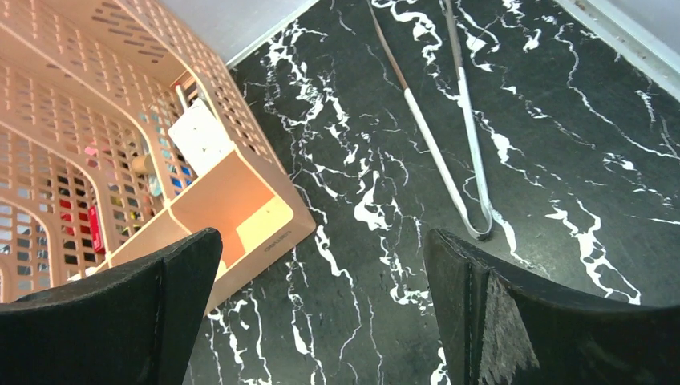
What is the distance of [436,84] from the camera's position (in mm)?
330

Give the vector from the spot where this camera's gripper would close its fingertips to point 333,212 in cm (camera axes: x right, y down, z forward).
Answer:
(0.1, -0.1, 18.5)

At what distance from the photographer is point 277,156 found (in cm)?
38.5

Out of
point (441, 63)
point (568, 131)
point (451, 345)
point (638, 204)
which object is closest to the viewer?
point (451, 345)

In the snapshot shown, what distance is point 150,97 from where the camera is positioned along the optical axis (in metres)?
0.41

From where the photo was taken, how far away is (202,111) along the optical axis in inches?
14.48

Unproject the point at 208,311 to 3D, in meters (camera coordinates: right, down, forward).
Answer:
(-0.136, 0.119, 0.357)

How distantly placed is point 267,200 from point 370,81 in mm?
165

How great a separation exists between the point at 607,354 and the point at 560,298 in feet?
0.06

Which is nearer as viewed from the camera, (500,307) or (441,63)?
(500,307)

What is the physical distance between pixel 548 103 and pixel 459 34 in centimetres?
11.2

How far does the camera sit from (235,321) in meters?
0.34

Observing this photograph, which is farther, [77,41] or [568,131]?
[77,41]

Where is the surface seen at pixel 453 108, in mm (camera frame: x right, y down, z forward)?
(102, -79, 314)

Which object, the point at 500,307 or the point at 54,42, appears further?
the point at 54,42

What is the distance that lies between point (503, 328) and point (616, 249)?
0.697 ft

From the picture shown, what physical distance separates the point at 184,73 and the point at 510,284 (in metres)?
0.50

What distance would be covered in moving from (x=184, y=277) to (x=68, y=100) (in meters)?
0.43

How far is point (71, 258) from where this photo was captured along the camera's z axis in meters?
0.39

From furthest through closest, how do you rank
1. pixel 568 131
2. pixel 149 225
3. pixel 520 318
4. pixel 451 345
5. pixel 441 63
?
pixel 441 63 → pixel 149 225 → pixel 568 131 → pixel 451 345 → pixel 520 318

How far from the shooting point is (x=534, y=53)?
298 millimetres

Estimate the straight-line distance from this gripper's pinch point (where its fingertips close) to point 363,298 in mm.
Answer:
165

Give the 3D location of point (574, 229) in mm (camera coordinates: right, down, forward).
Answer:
(167, 24, 246)

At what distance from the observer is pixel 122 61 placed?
0.41 meters

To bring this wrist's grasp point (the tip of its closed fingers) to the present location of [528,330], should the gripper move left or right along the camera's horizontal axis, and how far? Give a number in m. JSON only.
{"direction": "right", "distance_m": 0.047}

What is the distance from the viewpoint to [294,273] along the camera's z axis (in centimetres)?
33.2

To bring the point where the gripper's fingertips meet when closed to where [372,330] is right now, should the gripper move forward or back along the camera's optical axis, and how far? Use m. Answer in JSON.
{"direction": "forward", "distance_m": 0.135}
